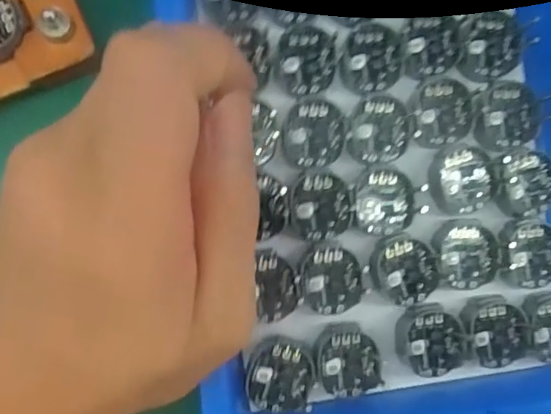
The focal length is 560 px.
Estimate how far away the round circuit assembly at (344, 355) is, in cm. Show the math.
Edges: (349, 322), (349, 397)
Real span ≈ 2.9 cm
Apparent span = 397 - 322 = 75 px
Depth = focal length * real span / apparent span = 560 * 2.9 / 75 = 21.7 cm
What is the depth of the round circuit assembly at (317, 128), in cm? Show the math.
Edges: (313, 97), (312, 168)
Real span ≈ 2.8 cm
Apparent span = sqrt((313 - 312)^2 + (168 - 97)^2) = 71 px
Depth = focal length * real span / apparent span = 560 * 2.8 / 71 = 22.1 cm
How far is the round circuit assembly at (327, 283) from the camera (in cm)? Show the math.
Edges: (328, 241), (328, 315)
Real span ≈ 2.9 cm
Apparent span = 315 - 241 = 74 px
Depth = focal length * real span / apparent span = 560 * 2.9 / 74 = 21.9 cm
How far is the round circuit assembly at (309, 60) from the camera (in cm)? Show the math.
Edges: (305, 24), (305, 96)
Real span ≈ 2.9 cm
Apparent span = 96 - 24 = 72 px
Depth = focal length * real span / apparent span = 560 * 2.9 / 72 = 22.6 cm
